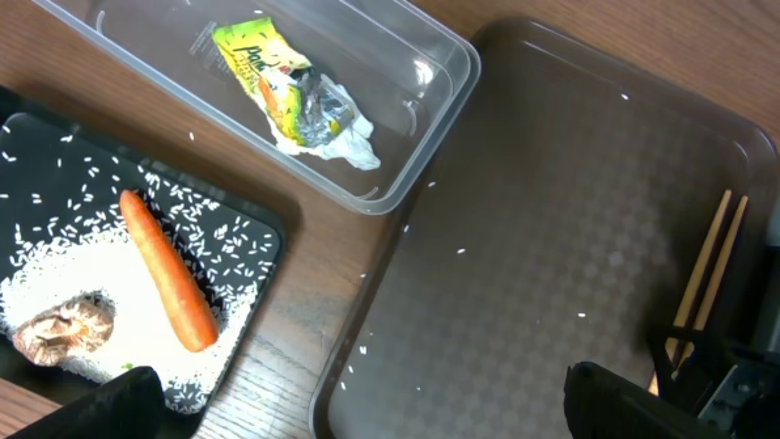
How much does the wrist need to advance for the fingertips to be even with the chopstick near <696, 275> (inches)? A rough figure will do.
10
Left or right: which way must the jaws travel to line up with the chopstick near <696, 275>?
right
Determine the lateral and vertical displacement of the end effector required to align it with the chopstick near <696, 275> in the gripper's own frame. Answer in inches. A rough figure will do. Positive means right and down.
(11, 5)
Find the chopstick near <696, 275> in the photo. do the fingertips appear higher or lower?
lower
